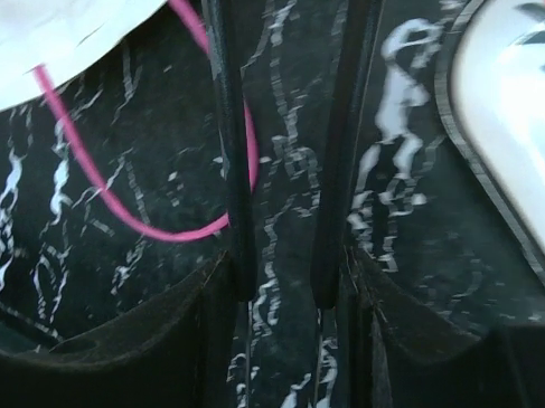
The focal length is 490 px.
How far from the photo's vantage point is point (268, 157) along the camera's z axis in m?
0.224

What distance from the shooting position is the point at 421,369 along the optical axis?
4.8 cm

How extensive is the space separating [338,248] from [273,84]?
0.347 feet

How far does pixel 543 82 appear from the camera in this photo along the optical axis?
0.570 ft

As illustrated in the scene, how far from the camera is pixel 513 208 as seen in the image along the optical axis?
0.570ft

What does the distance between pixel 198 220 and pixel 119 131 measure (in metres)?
0.063

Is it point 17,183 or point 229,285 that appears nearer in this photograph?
point 229,285

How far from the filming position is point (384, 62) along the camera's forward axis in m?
0.200

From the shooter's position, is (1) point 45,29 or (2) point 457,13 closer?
(2) point 457,13

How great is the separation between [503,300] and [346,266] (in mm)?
101

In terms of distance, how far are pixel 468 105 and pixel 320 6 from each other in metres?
0.078

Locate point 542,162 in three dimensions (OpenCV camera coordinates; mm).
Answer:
(103, -16, 177)

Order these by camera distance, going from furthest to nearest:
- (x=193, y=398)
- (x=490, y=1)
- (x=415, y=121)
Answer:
(x=415, y=121) > (x=490, y=1) > (x=193, y=398)

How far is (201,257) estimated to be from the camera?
0.243 m

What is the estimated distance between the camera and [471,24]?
0.564 ft

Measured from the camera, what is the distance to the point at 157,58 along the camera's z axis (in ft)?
0.796

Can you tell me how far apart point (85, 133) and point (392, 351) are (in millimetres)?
235

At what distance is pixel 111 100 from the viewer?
0.255m

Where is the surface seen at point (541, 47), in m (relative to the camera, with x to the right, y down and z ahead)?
(0.101, -0.059, 0.173)

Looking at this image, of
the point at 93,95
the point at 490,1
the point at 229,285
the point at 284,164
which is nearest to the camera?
the point at 229,285

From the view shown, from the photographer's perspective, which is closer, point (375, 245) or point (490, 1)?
point (490, 1)

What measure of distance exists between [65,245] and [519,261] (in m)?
0.230

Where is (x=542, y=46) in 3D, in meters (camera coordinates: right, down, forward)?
(0.101, -0.059, 0.172)
